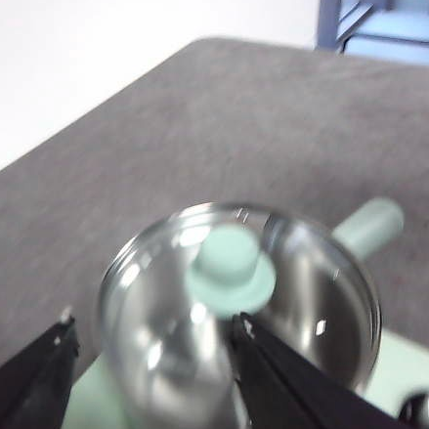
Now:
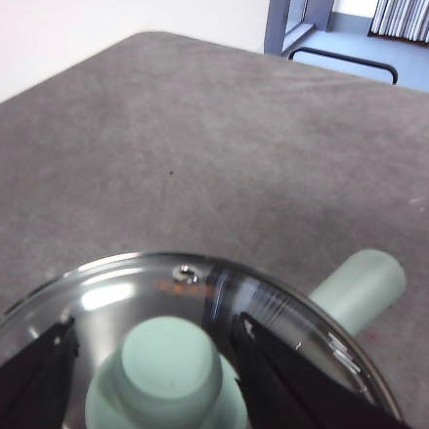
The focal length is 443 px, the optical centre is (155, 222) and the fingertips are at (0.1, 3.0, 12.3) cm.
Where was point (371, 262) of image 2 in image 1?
[377, 208]
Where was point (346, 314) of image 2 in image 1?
[355, 243]
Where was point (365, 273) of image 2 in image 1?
[372, 216]
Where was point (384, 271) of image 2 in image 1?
[386, 215]
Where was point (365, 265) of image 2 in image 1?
[373, 211]
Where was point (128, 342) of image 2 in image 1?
[206, 241]
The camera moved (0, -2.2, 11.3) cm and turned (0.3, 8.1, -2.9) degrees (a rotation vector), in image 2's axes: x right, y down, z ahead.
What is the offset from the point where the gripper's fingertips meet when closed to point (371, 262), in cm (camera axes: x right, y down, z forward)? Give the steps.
In image 1: (377, 208)
Lens distortion: small
Without the rotation = (377, 208) rotated by (-0.3, -8.1, 2.9) degrees = (304, 220)
Shift in x = 304 - 371 = -67 px
Pixels from centre = 304 - 155 = 149 px
Depth = (focal length · move right - pixels from centre · move ahead) / shift = (443 · 0 - 149 · 11.3) / (-67) = (0 - 1683.7) / (-67) = -1683.7 / (-67) = 25.1 cm
Right of the camera = (x - centre x) · depth / focal length = (371 - 155) · 25.1 / 443 = 12.2 cm
Down from the camera = (y - centre y) · depth / focal length = (262 - 222) · 25.1 / 443 = 2.3 cm
From the fingertips = (right, down, depth) - fingertips = (12.2, 2.3, 25.1) - (0.1, 3.0, 12.3) = (12.1, -0.7, 12.8) cm
Would closing now pinch that exact spot? no
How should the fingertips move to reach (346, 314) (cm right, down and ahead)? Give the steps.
In image 1: (355, 243)
Lens distortion: small
Without the rotation = (355, 243) rotated by (-0.3, -8.1, 2.9) degrees = (282, 252)
Shift in x = 282 - 346 = -64 px
Pixels from centre = 282 - 155 = 127 px
Depth = (focal length · move right - pixels from centre · move ahead) / shift = (443 · 0 - 127 · 11.3) / (-64) = (0 - 1435.1) / (-64) = -1435.1 / (-64) = 22.4 cm
Right of the camera = (x - centre x) · depth / focal length = (346 - 155) · 22.4 / 443 = 9.7 cm
Down from the camera = (y - centre y) · depth / focal length = (314 - 222) · 22.4 / 443 = 4.7 cm
From the fingertips = (right, down, depth) - fingertips = (9.7, 4.7, 22.4) - (0.1, 3.0, 12.3) = (9.6, 1.7, 10.1) cm
Would closing now pinch that exact spot? no
